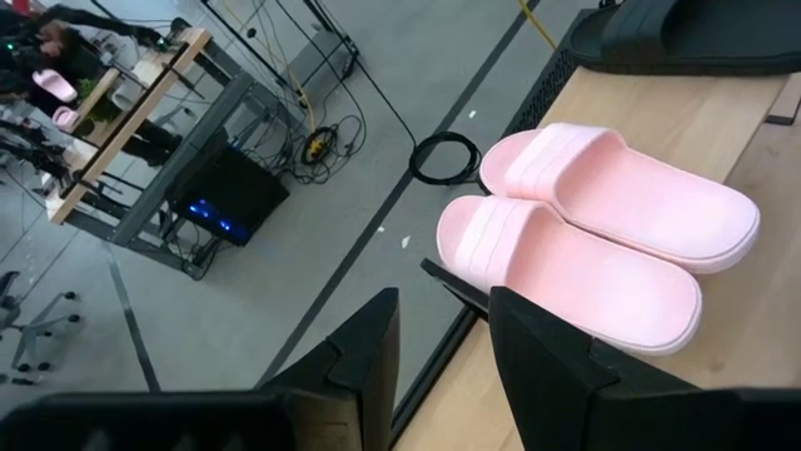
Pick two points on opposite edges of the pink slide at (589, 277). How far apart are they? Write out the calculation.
Physical size ≈ 24.7 cm
Endpoints: (442, 216), (697, 323)
Size in pixels = √((697 − 442)² + (323 − 216)²) = 277 px
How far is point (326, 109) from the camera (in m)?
2.740
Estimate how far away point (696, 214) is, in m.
0.319
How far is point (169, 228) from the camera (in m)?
2.571
